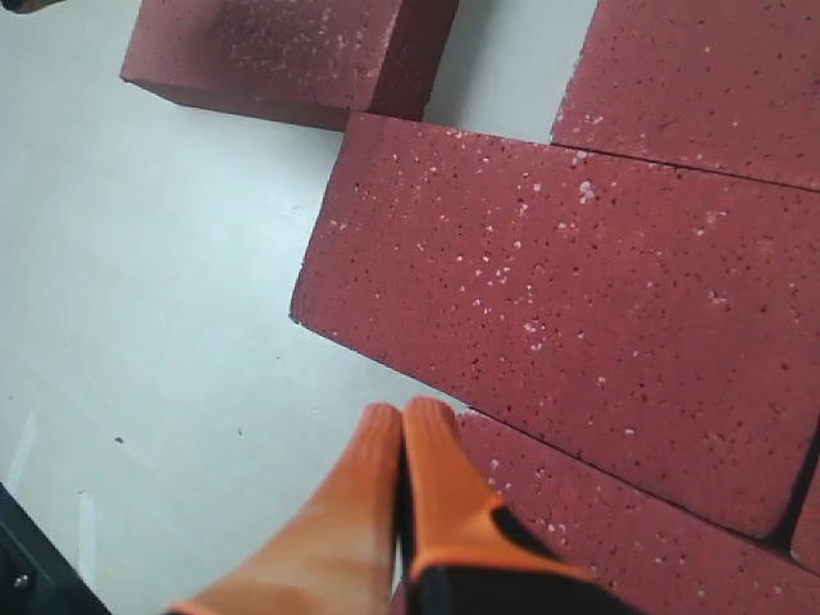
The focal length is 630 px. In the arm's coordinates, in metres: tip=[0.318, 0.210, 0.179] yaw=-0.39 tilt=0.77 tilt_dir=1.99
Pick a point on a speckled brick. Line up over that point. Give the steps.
Speckled brick: at (619, 306)
Spot straight below the gripper: (620, 416)
Offset right in the image: about 0.000 m
Offset up in the image: about 0.041 m
Image right, in the arm's axes = (cos(yaw), sin(yaw)) = (cos(-0.39), sin(-0.39)) = (0.925, -0.380)
Image up, in the arm's axes = (-sin(yaw), cos(yaw)) = (0.380, 0.925)
Move = offset right * image right + offset up * image up = 0.000 * (0.925, -0.380) + 0.041 * (0.380, 0.925) = (0.016, 0.038) m
Target = tip + move = (0.318, 0.210) + (0.016, 0.038) = (0.334, 0.248) m
Distance to move = sqrt(0.016^2 + 0.038^2) = 0.041 m
Already lined up (within 0.02 m)? 0.041 >= 0.02, so no
